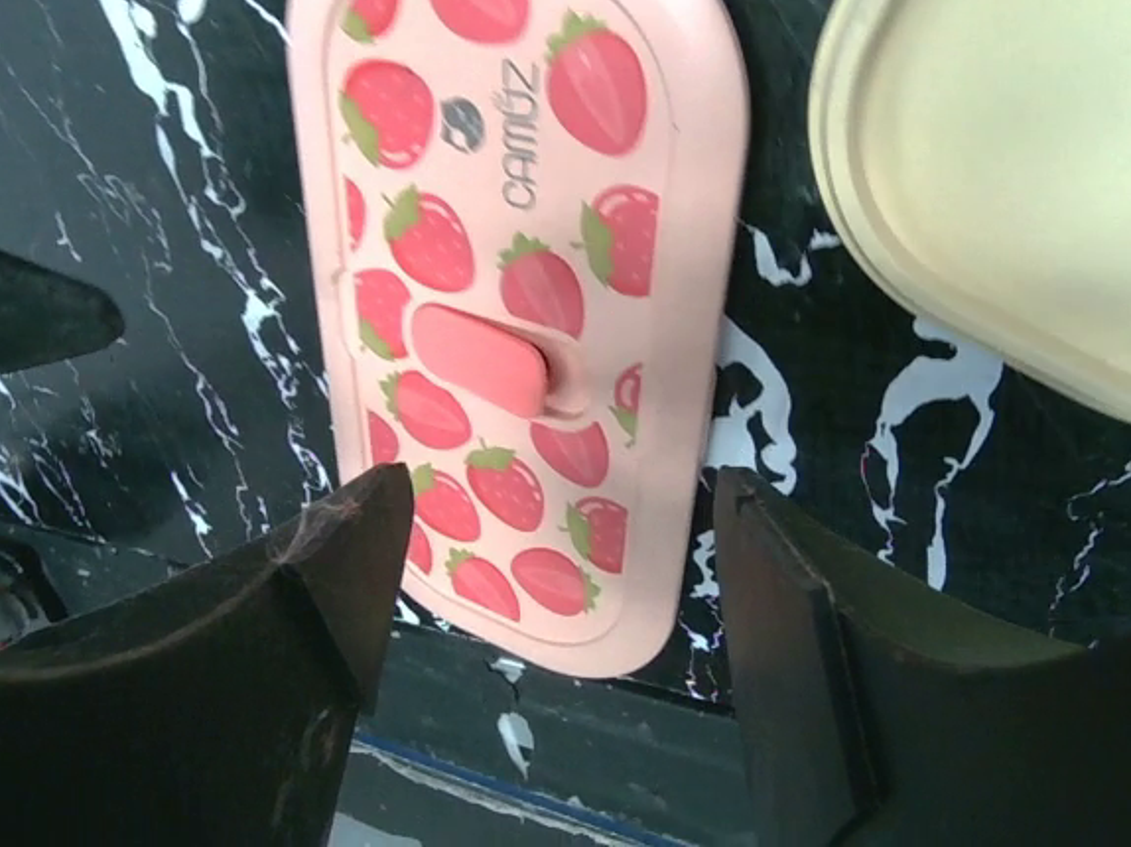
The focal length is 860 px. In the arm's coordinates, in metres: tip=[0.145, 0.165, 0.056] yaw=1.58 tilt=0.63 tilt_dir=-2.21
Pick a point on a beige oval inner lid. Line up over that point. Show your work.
Beige oval inner lid: at (1124, 99)
Where the gripper would land: (645, 397)
Offset right in the image ≈ 0.071 m
Offset up in the image ≈ 0.065 m
Image right, in the arm's axes = (cos(yaw), sin(yaw)) = (cos(1.58), sin(1.58)) = (-0.009, 1.000)
Image up, in the arm's axes = (-sin(yaw), cos(yaw)) = (-1.000, -0.009)
Move = offset right × image right + offset up × image up = 0.071 × (-0.009, 1.000) + 0.065 × (-1.000, -0.009) = (-0.066, 0.070) m
Goal = tip + move = (0.145, 0.165) + (-0.066, 0.070) = (0.079, 0.235) m
Length of the move = √((-0.066)² + 0.070²) = 0.096 m
Lined up before moving (within 0.02 m)? 0.096 ≥ 0.02, so no
